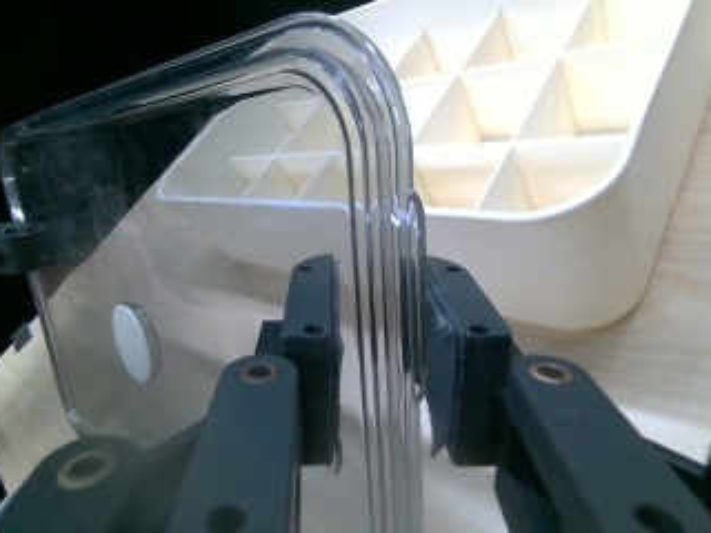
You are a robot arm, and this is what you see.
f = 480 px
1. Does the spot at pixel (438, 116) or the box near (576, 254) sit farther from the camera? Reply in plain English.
Looking at the spot at pixel (438, 116) and the box near (576, 254), the one further back is the spot at pixel (438, 116).
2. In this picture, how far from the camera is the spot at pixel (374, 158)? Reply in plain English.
In camera coordinates, the spot at pixel (374, 158) has a depth of 9.1 centimetres.
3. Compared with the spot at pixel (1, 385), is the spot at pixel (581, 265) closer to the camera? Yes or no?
yes
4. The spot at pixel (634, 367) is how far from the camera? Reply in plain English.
The depth of the spot at pixel (634, 367) is 18.0 centimetres.
